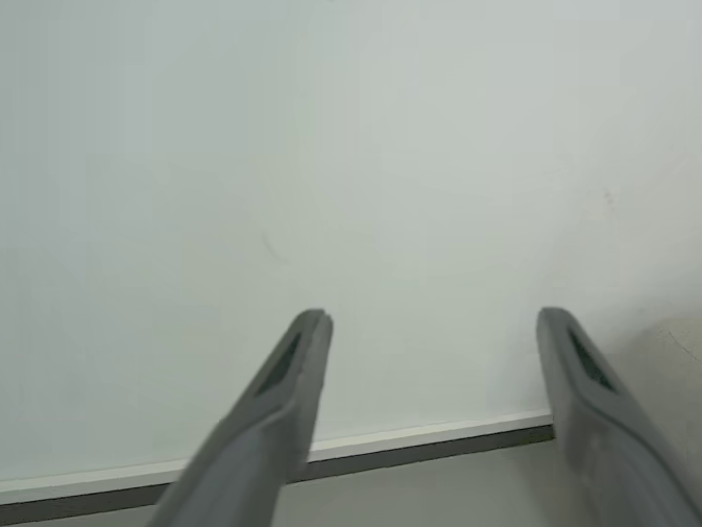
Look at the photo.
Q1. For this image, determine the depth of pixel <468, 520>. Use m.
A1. About 0.686 m from the camera.

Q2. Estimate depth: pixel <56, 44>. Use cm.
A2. Estimated at 43.9 cm.

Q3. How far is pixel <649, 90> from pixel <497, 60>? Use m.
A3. Somewhere around 0.207 m.

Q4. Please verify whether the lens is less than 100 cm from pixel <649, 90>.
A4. Yes

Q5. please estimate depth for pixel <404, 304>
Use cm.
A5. 63.2 cm or so.

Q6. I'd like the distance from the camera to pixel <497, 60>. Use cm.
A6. It's 51.5 cm away.

